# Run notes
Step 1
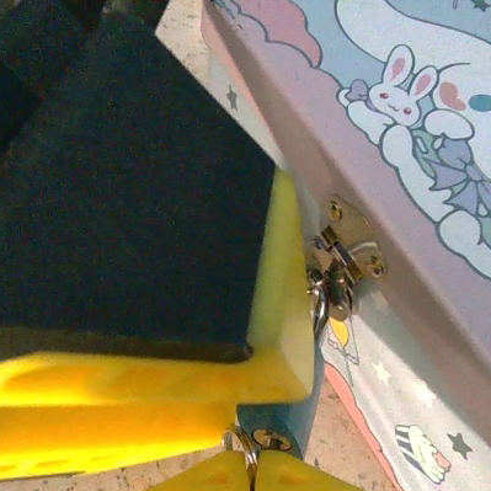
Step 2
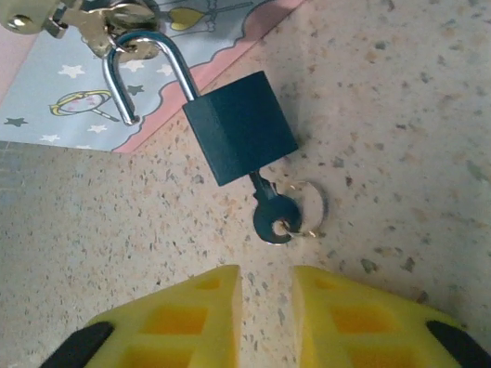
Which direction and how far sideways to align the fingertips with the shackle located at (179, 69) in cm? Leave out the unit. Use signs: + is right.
-2.4
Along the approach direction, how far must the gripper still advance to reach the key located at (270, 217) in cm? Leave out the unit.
1.5
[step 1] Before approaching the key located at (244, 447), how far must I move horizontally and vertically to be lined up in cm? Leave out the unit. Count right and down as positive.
(-0.2, -0.5)
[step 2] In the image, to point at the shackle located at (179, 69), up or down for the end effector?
up
